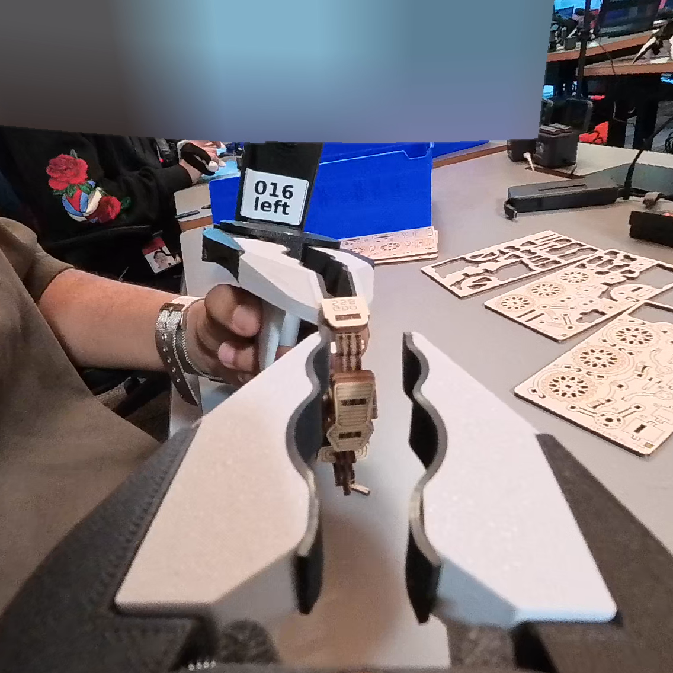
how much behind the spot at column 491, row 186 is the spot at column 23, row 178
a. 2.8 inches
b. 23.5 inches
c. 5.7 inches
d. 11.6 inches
d
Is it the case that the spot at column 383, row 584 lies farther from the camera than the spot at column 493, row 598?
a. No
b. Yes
b
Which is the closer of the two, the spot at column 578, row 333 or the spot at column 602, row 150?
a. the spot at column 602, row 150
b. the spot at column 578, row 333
b
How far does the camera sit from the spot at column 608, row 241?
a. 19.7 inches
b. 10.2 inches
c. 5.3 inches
a
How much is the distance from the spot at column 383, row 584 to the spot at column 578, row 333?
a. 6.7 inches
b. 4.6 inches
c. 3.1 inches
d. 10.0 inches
d
